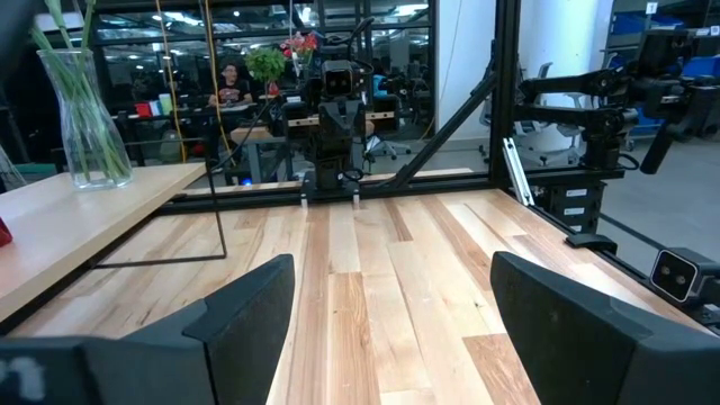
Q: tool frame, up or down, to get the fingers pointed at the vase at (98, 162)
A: down
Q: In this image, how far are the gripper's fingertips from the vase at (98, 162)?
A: 42.4 cm
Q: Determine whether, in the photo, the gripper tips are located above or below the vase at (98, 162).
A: below
